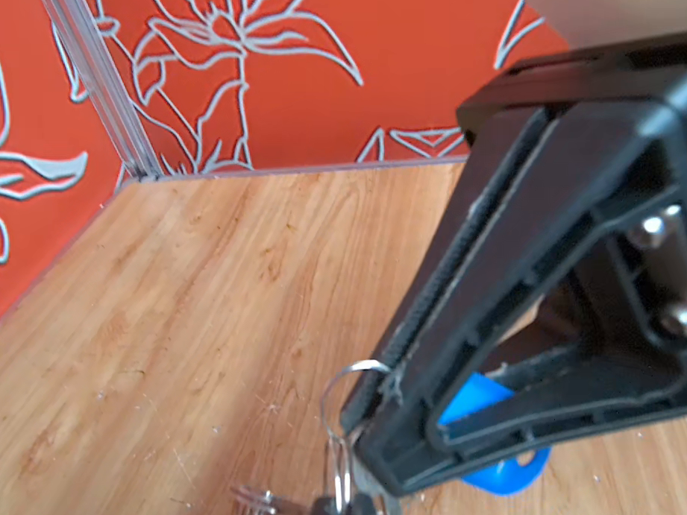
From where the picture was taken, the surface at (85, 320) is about 49.8 centimeters away.
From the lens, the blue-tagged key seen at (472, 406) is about 10.9 centimeters away.
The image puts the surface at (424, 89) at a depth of 61.3 centimeters.
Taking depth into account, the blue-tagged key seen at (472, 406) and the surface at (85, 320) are 48.2 centimeters apart.
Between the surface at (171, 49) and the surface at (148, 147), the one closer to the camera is the surface at (171, 49).
